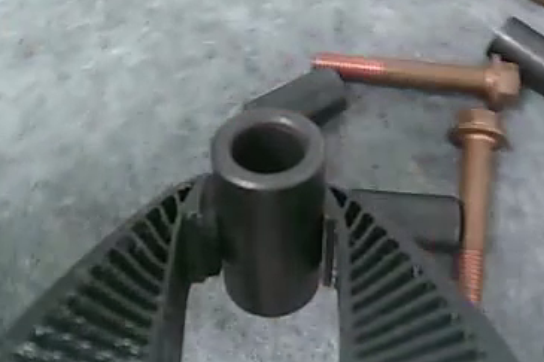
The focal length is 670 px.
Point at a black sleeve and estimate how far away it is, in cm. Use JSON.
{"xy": [266, 228], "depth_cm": 11.4}
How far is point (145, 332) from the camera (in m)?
0.090
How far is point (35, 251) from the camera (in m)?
0.219
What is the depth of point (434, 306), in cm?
9.7
